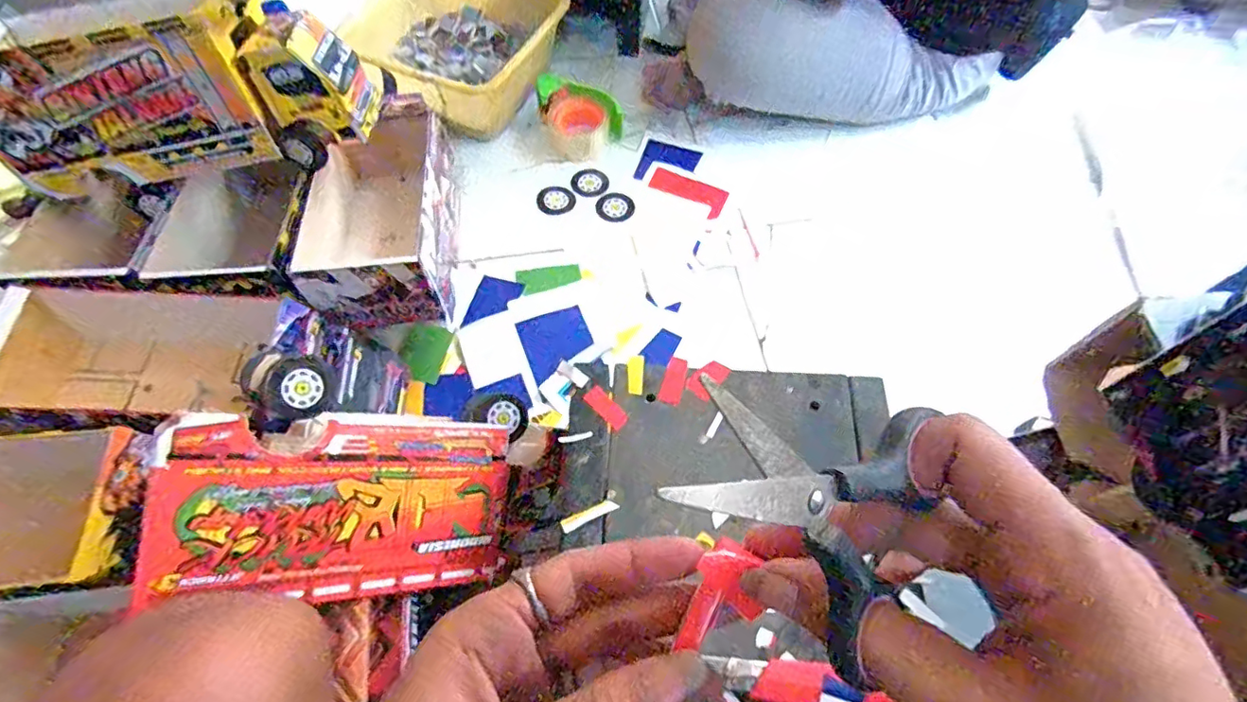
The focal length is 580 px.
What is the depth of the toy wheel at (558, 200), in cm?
86.2
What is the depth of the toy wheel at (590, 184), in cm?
88.4
